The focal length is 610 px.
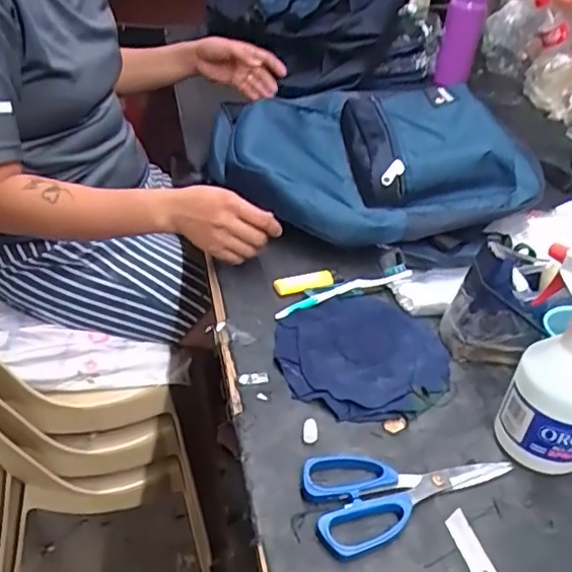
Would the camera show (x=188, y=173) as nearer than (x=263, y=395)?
No

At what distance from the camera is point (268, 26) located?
3.727 ft

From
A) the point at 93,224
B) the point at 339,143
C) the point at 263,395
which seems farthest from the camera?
the point at 339,143

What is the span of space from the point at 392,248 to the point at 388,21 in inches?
25.77

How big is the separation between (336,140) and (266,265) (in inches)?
11.45

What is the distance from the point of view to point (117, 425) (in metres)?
0.848

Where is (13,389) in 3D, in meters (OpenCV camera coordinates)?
(-0.345, 0.132, 0.769)

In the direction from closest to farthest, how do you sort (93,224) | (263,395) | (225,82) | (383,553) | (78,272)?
1. (383,553)
2. (263,395)
3. (93,224)
4. (78,272)
5. (225,82)

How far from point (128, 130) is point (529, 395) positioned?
66.4 centimetres

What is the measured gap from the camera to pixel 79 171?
80.7cm

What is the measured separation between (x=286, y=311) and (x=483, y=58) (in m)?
1.013

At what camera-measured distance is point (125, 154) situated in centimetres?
87.2

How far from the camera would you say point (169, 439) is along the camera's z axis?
2.967 feet

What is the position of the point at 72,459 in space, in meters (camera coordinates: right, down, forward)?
(-0.302, 0.246, 0.860)

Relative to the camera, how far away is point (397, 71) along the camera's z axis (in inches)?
49.70

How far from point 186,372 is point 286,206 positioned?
29.4cm

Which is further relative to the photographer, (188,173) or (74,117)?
(188,173)

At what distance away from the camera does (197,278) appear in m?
0.859

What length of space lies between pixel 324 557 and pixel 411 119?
0.565m

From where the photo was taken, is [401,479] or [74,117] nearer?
[401,479]

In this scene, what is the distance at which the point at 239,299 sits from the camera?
67.2 cm

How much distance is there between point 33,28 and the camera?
73.8cm

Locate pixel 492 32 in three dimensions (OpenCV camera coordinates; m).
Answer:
(0.452, -0.554, 1.330)
